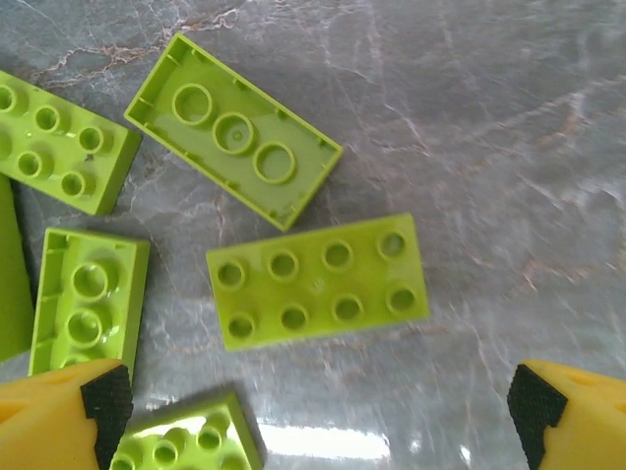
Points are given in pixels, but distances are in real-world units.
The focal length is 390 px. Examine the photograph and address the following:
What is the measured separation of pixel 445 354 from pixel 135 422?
11.6 cm

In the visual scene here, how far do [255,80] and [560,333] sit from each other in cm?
13.6

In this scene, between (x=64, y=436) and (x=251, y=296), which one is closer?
(x=64, y=436)

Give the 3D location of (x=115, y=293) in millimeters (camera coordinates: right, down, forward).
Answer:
(-68, 20, 132)

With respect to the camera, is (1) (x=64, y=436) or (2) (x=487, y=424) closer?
(1) (x=64, y=436)

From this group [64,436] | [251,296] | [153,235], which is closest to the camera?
[64,436]

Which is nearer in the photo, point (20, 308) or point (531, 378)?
point (531, 378)

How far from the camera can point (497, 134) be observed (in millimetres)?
127

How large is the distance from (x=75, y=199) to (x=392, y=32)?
12.1cm

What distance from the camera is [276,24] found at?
0.130m

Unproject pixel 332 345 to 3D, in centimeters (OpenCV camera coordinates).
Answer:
(0.7, 3.9, 13.6)

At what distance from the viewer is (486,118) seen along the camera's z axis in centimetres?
12.7

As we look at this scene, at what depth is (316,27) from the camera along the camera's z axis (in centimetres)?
12.9

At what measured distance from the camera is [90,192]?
128 millimetres

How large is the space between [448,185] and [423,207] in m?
0.011

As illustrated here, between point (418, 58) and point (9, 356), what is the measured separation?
0.550ft

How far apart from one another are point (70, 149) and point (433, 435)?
0.159 m

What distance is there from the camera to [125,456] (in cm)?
13.3

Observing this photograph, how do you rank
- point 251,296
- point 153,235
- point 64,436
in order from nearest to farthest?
1. point 64,436
2. point 251,296
3. point 153,235

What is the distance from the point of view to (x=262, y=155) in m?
0.124

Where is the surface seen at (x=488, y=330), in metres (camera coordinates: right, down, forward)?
(0.061, 0.033, 0.132)

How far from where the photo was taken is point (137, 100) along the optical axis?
12.2 cm

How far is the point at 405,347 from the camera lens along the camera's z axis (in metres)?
0.134
